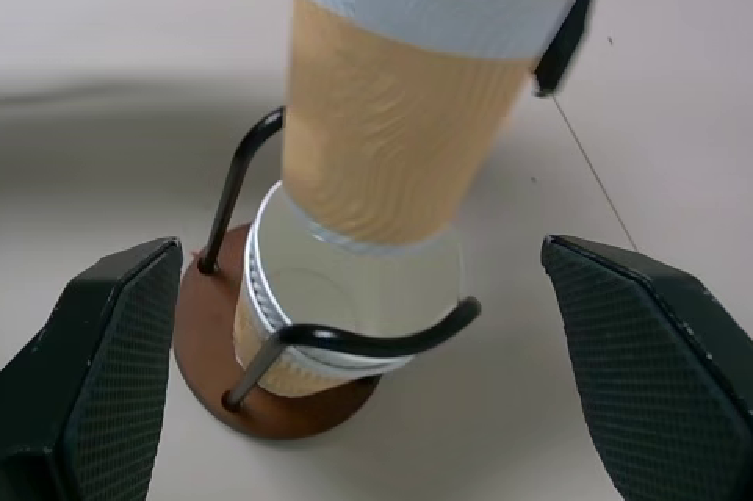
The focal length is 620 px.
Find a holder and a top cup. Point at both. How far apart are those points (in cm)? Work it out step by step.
Holder: at (223, 387), depth ≈ 27.8 cm
Top cup: at (418, 50), depth ≈ 13.7 cm
Gap in the image plane ≈ 13.3 cm
Depth gap = 27.8 − 13.7 = 14.1 cm
Straight-line distance = √(gap in the image plane² + depth gap²) = √(13.3² + 14.1²) = 19.4 cm
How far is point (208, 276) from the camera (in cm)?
30.0
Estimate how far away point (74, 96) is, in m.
0.337
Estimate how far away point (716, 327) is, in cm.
7.0
